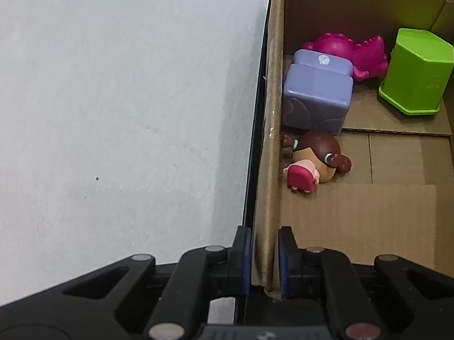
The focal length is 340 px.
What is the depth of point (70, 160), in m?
0.233
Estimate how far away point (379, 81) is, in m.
0.247
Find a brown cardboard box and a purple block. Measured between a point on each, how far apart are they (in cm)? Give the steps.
Brown cardboard box: at (445, 192), depth ≈ 20.8 cm
Purple block: at (317, 96), depth ≈ 19.3 cm
Gap in the image plane ≈ 11.1 cm
Depth gap = 20.8 − 19.3 = 1.5 cm
Total distance = √(gap in the image plane² + depth gap²) = √(11.1² + 1.5²) = 11.2 cm
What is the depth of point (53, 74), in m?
0.269
